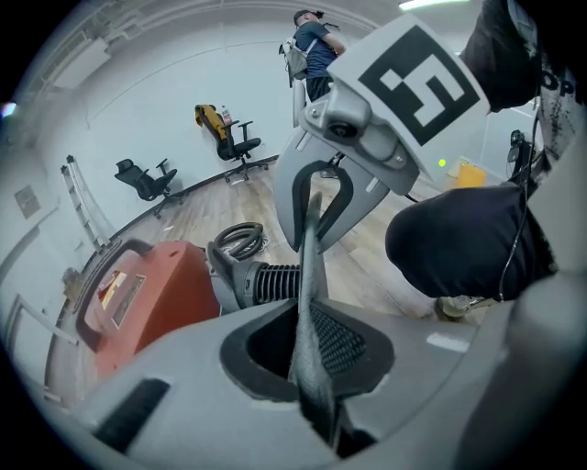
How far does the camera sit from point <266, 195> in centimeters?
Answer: approximately 127cm
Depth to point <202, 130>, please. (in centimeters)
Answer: approximately 166cm
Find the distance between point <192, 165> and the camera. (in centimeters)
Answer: approximately 188cm
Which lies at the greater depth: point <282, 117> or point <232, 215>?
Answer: point <282, 117>
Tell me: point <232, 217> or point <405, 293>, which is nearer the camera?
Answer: point <405, 293>
